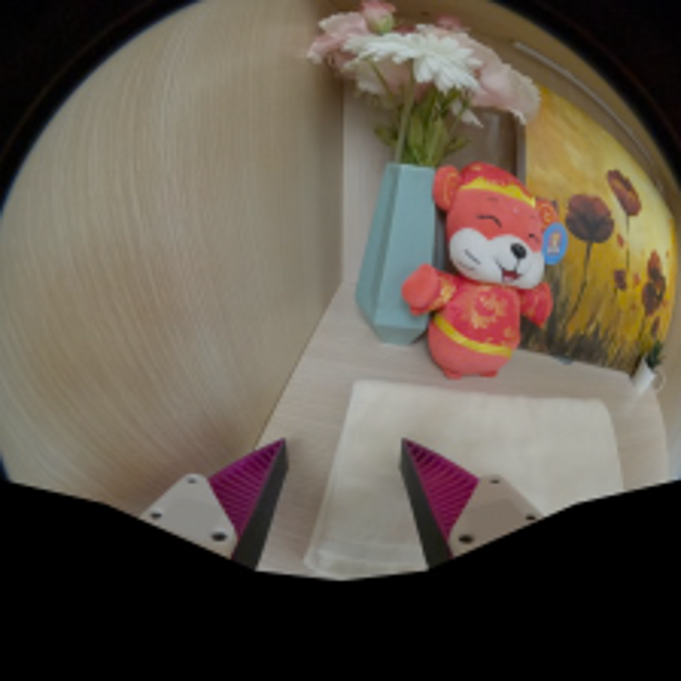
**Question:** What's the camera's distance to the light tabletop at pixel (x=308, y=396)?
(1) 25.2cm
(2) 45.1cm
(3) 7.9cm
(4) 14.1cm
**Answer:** (1) 25.2cm

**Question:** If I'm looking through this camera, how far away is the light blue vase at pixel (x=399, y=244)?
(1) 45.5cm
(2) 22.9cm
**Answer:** (2) 22.9cm

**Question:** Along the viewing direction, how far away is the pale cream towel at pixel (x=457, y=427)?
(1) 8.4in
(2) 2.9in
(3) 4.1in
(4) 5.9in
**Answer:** (1) 8.4in

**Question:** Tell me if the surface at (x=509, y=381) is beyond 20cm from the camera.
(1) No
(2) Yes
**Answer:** (2) Yes

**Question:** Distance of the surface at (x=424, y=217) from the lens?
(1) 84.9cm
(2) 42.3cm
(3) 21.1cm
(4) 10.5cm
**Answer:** (3) 21.1cm

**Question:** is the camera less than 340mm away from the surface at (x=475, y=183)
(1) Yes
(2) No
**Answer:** (1) Yes

